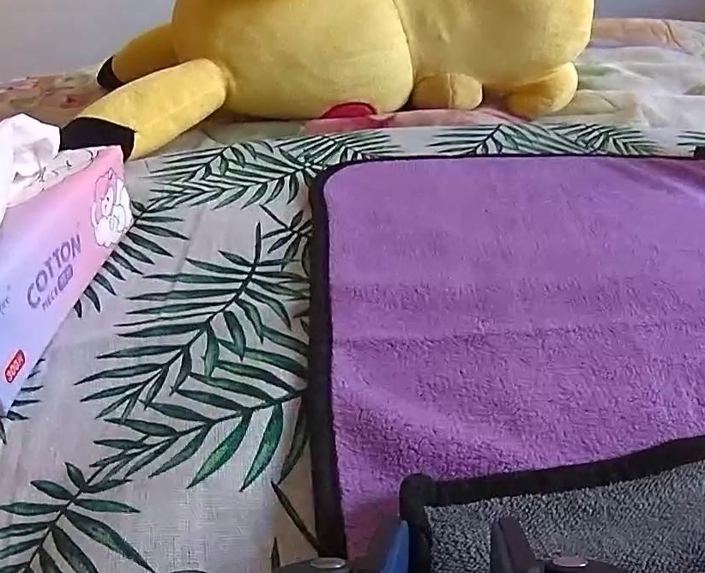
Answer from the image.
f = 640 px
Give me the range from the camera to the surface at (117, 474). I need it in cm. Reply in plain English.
Its depth is about 20.4 cm.

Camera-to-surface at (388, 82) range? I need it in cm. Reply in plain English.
53.0 cm or so.

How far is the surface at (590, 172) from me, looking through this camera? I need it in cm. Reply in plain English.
I'd say 38.4 cm.

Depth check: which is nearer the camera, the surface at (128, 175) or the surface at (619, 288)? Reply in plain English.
That would be the surface at (619, 288).

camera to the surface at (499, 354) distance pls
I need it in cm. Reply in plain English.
Approximately 24.1 cm.

